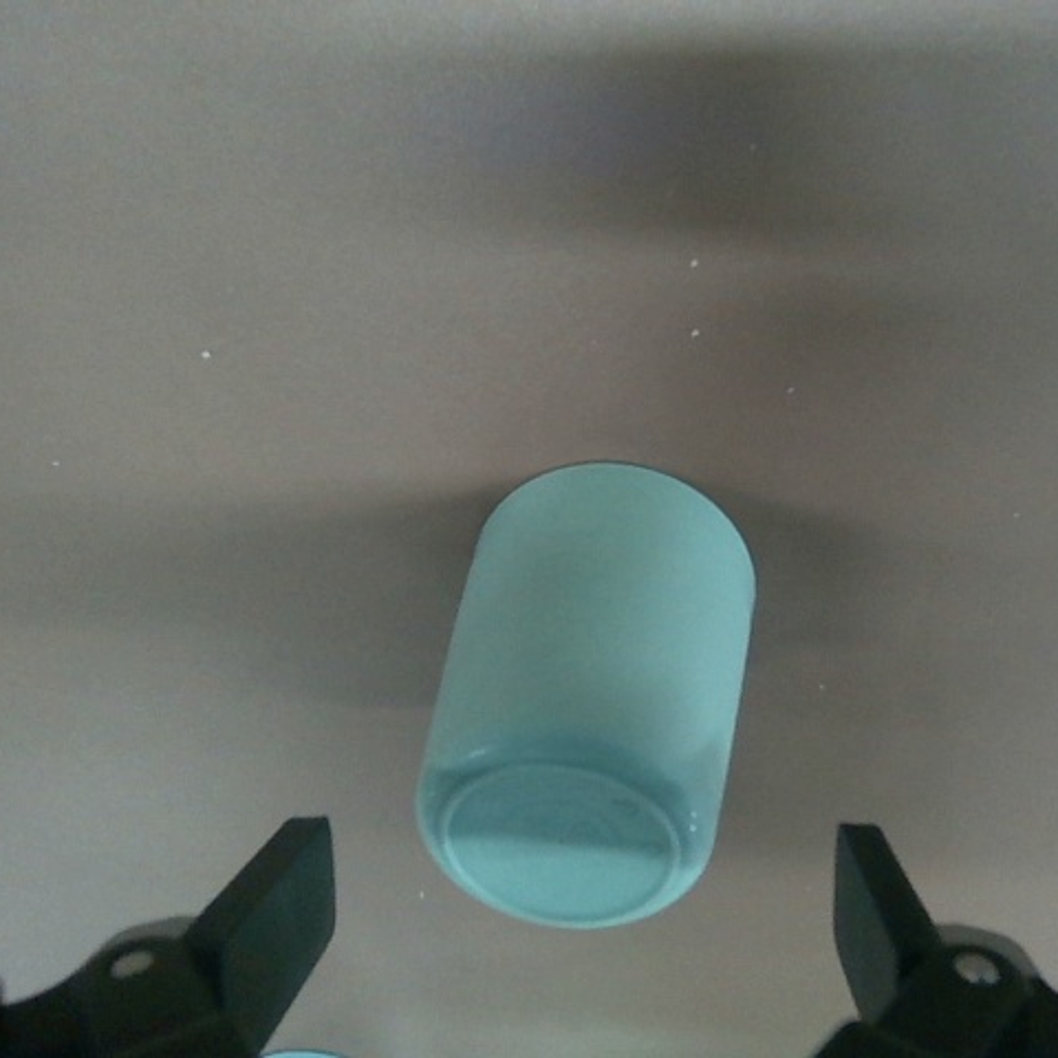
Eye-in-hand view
<question>What size is the light blue cup seen at (578, 754) along its longest edge?</question>
<answer>about 10.1 cm</answer>
<question>I need the width of the light blue cup seen at (578, 754).</question>
<answer>about 6.0 cm</answer>
<question>What distance is the light blue cup seen at (578, 754) from the camera at?</question>
<answer>about 14.4 cm</answer>
